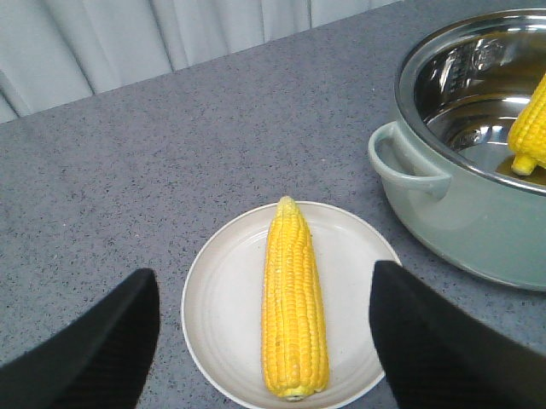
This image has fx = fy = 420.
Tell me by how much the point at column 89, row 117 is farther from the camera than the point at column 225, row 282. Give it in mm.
233 millimetres.
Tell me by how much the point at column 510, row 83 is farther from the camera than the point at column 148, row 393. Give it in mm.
84 millimetres.
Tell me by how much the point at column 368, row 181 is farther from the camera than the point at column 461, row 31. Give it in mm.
65 millimetres.
